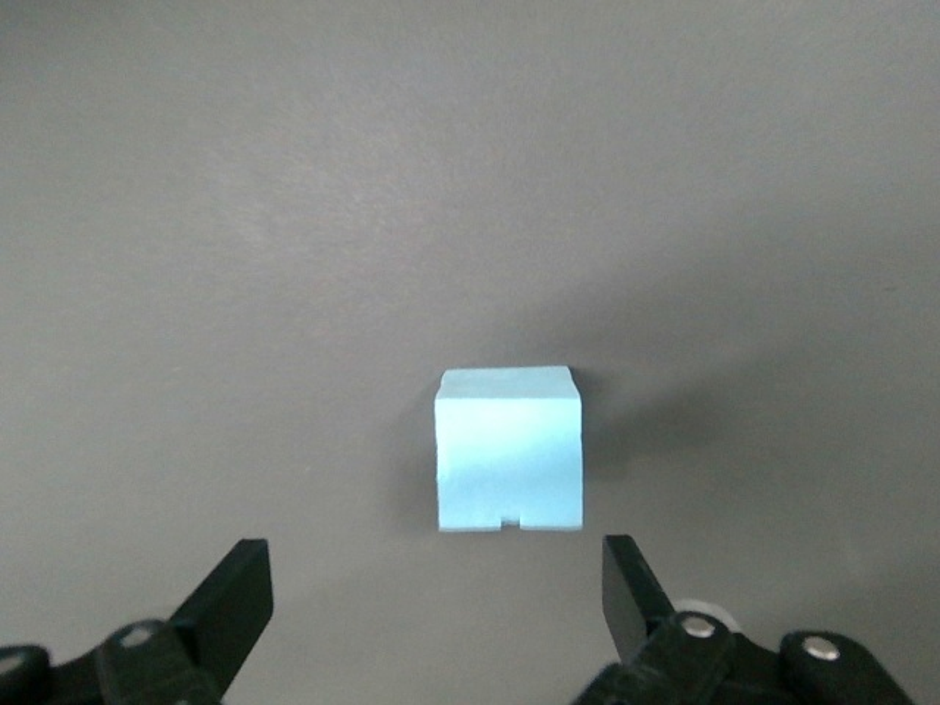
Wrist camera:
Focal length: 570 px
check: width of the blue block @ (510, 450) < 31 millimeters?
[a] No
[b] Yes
a
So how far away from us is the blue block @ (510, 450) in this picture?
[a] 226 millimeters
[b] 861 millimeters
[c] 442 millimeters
a
